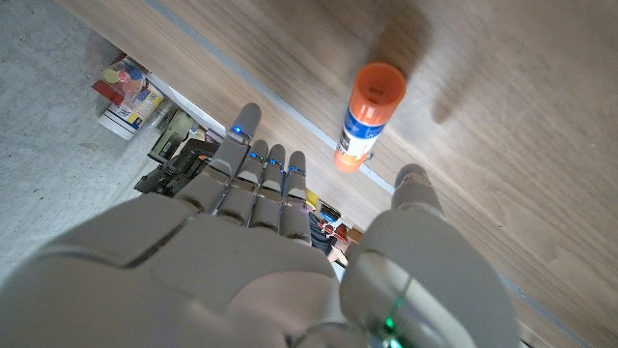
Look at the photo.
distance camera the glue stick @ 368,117 11.9 cm
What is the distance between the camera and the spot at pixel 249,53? 18.1 cm
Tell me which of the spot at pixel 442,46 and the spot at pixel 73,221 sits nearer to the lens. the spot at pixel 442,46
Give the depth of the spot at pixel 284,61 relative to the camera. 16.4 cm
